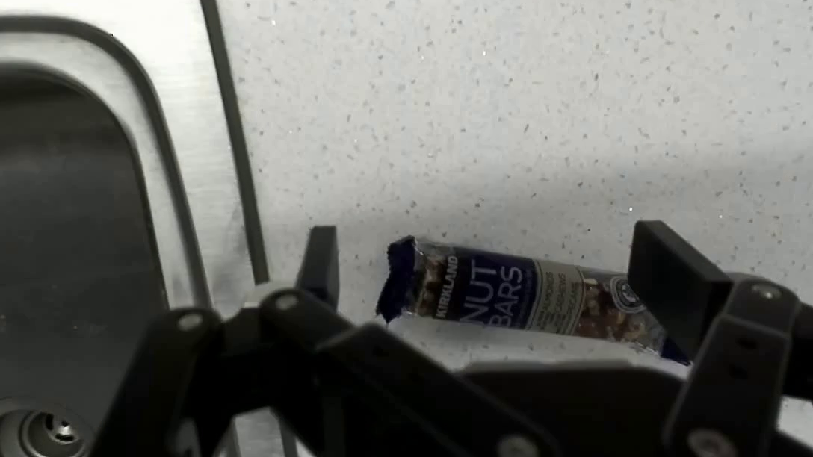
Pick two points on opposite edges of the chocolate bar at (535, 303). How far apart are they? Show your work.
Real span: about 3.3 cm
Opposite edges: (532, 329), (542, 260)
Span in the image = sqrt((542 - 532)^2 + (329 - 260)^2) = 70 px
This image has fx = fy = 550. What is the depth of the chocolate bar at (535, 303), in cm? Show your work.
Distance = focal length * real span / span in the image = 550 * 3.3 / 70 = 25.9 cm
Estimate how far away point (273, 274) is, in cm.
26.4
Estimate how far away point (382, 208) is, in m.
0.262
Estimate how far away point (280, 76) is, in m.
0.247
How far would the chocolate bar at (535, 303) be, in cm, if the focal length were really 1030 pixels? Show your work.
Distance = focal length * real span / span in the image = 1030 * 3.3 / 70 = 48.6 cm
